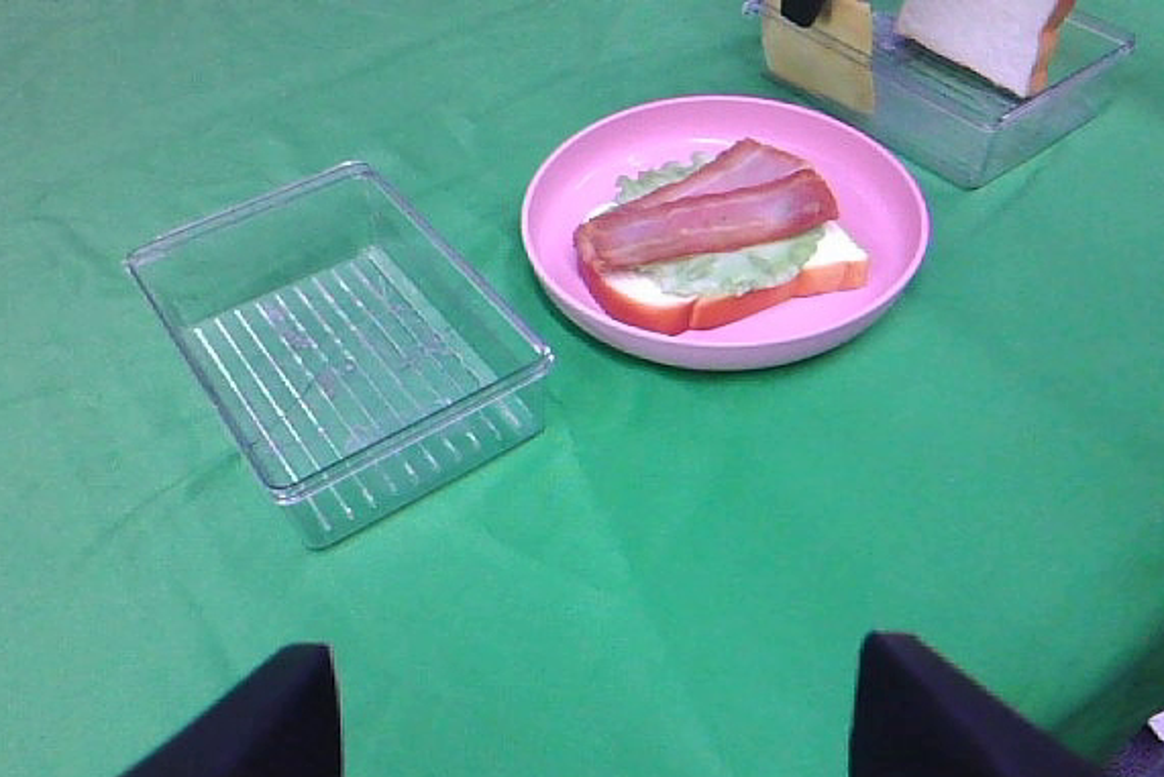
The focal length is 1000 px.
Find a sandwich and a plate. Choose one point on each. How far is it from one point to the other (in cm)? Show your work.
Sandwich: pixel (702, 243), depth ≈ 51.1 cm
Plate: pixel (883, 204), depth ≈ 54.6 cm
Offset in the image plane ≈ 10.5 cm
Depth offset = 54.6 - 51.1 = 3.5 cm
Total distance = sqrt(offset in the image plane^2 + depth offset^2) = sqrt(10.5^2 + 3.5^2) = 11.1 cm
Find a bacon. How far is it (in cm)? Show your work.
Position in the image: (779, 209)
Edges: (577, 249), (832, 196)
Span in the image = sqrt((832 - 577)^2 + (249 - 196)^2) = 260 px
Actual span ≈ 13.6 cm
Distance = focal length * actual span / span in the image = 1000 * 13.6 / 260 = 52.3 cm
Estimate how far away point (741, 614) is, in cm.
40.6
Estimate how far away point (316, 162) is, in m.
0.624
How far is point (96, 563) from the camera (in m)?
0.435
